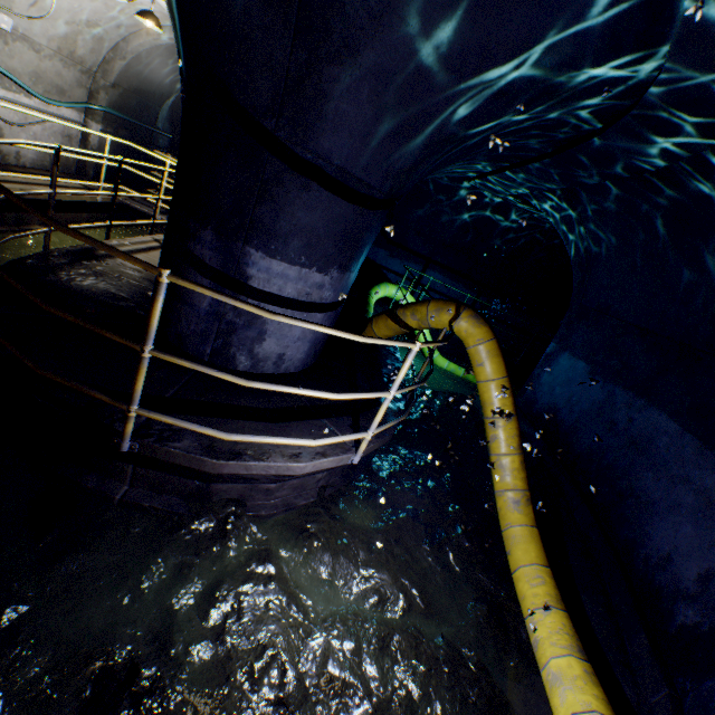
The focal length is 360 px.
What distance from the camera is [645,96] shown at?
2977 mm

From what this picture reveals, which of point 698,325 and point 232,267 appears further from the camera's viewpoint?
point 698,325

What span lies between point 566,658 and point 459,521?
1626 millimetres

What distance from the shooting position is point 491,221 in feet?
34.2

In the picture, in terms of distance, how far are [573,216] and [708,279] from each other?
2990 millimetres

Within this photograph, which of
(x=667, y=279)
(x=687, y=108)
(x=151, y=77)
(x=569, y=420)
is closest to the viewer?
(x=687, y=108)

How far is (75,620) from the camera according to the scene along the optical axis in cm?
222

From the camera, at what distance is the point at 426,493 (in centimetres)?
435

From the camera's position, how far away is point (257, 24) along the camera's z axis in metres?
2.46

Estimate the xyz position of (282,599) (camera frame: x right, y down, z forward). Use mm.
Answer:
(-557, 1787, 2641)

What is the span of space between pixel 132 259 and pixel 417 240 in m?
10.3

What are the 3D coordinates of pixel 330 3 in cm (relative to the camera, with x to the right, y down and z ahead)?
(-18, -227, 229)

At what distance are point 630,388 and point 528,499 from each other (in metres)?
2.81

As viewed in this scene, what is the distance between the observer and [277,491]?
3377 millimetres

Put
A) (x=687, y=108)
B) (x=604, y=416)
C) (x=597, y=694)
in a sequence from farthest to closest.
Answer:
1. (x=604, y=416)
2. (x=687, y=108)
3. (x=597, y=694)

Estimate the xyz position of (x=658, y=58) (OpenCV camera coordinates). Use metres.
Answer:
(2.24, -2.22, 2.66)

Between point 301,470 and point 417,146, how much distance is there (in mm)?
3109

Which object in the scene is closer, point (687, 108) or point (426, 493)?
point (687, 108)

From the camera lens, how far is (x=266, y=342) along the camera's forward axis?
151 inches

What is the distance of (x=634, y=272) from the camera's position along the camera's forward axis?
582cm

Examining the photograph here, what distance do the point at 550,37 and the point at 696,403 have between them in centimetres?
429

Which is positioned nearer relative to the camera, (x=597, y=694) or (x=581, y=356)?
(x=597, y=694)

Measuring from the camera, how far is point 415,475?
15.9 ft
